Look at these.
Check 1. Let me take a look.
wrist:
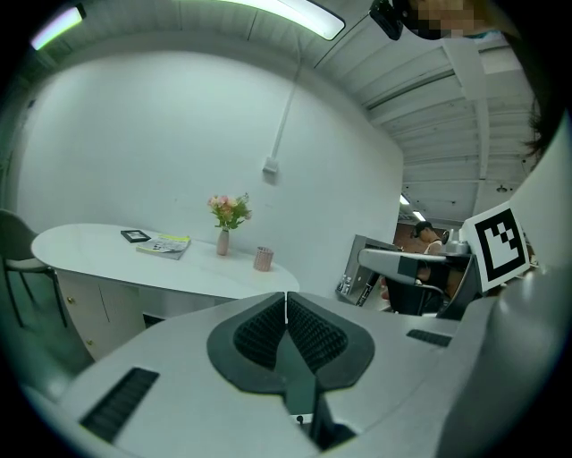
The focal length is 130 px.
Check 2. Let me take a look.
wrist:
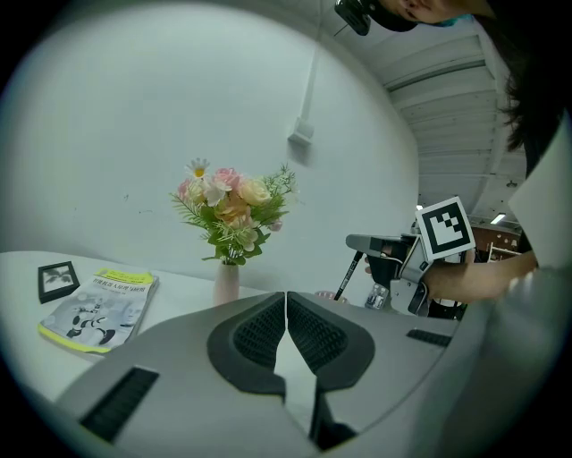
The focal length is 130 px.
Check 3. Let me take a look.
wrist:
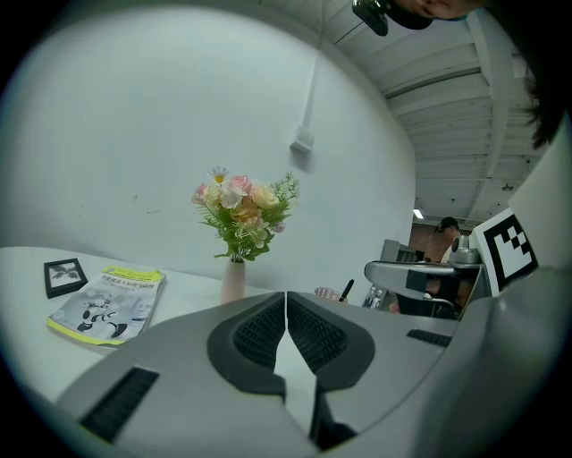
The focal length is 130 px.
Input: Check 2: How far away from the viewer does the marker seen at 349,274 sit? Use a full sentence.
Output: The estimated depth of the marker seen at 349,274 from the camera is 0.236 meters.
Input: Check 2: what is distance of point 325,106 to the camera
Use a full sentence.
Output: The photo places point 325,106 at a depth of 0.521 meters.
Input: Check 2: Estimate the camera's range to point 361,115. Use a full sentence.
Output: The distance from the camera to point 361,115 is 0.649 meters.
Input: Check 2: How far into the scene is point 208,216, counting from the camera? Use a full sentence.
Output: Point 208,216 lies at roughly 0.169 meters from the camera.
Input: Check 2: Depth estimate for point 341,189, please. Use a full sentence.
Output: From the lens, point 341,189 is about 0.634 meters away.
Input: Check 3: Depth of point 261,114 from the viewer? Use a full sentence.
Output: The distance between the camera and point 261,114 comes out to 0.435 meters.
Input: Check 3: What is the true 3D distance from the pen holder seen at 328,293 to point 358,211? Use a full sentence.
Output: A straight line from the pen holder seen at 328,293 to point 358,211 would be 0.625 meters long.
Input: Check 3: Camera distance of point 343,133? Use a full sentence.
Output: The depth at point 343,133 is 0.646 meters.
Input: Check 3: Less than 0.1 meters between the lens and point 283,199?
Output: No.
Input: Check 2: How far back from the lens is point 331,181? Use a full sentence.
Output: Relative to the camera, point 331,181 sits at a depth of 0.596 meters.
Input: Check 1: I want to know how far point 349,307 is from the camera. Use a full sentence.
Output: The depth at point 349,307 is 0.080 meters.
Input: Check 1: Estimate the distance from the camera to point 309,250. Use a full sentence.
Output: The photo places point 309,250 at a depth of 1.116 meters.
